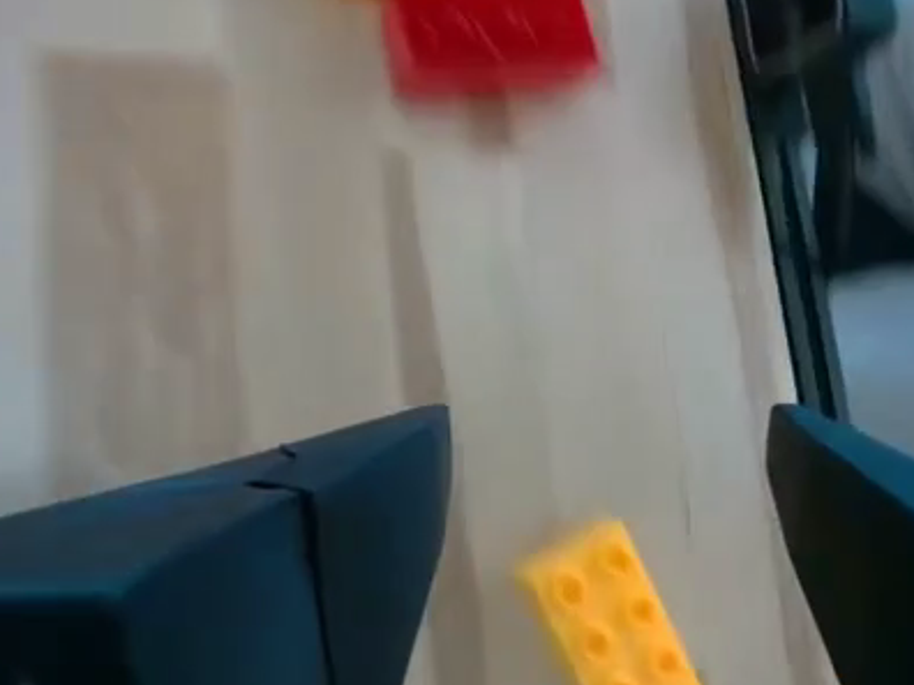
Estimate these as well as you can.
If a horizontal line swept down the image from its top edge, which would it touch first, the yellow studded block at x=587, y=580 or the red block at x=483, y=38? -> the red block
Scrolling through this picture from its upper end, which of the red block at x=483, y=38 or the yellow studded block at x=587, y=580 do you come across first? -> the red block
